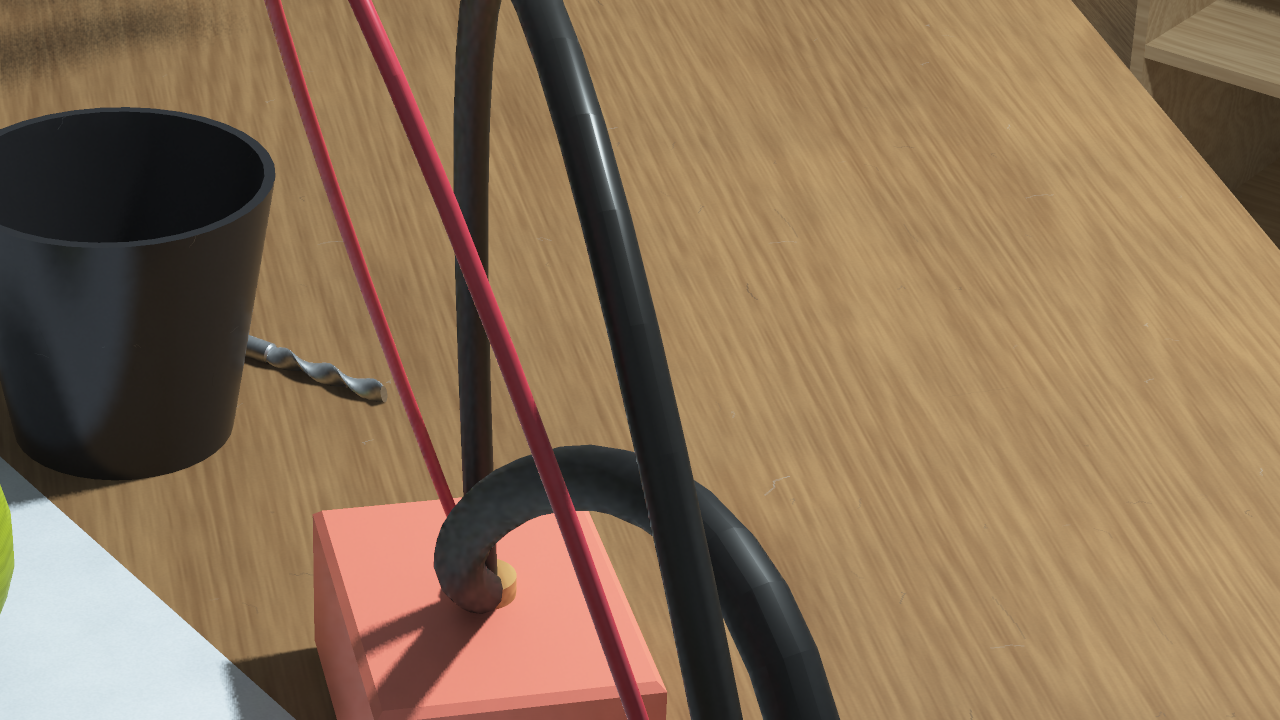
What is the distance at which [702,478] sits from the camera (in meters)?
0.926

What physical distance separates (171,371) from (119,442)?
2.6 centimetres

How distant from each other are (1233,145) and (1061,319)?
3.928 ft

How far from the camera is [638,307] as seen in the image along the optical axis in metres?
0.474

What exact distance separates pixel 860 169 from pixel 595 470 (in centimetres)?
57.4

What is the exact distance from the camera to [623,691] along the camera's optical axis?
48.7cm

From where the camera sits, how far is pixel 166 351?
892 millimetres

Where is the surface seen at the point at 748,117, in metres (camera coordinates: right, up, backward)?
(0.037, 0.082, -1.136)

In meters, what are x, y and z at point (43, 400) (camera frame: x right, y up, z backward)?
(-0.161, -0.011, -0.902)

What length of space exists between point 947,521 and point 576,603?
0.154 m

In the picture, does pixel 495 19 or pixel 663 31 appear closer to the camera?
pixel 495 19

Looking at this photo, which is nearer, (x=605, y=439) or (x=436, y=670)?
(x=436, y=670)

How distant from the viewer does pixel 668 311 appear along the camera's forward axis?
1.011 metres

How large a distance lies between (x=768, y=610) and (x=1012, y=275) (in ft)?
1.811

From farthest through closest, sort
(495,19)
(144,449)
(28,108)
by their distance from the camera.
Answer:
(28,108), (144,449), (495,19)

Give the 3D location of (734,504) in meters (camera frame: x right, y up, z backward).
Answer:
(0.026, -0.039, -0.914)

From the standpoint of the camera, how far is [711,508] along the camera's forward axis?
513mm

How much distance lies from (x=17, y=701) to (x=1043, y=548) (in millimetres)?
274

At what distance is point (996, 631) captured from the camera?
86.4cm

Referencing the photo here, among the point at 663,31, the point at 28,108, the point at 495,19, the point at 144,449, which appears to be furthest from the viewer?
the point at 663,31

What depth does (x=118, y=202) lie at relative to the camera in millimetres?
947

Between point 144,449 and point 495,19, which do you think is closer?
point 495,19

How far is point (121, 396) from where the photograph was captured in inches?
35.29
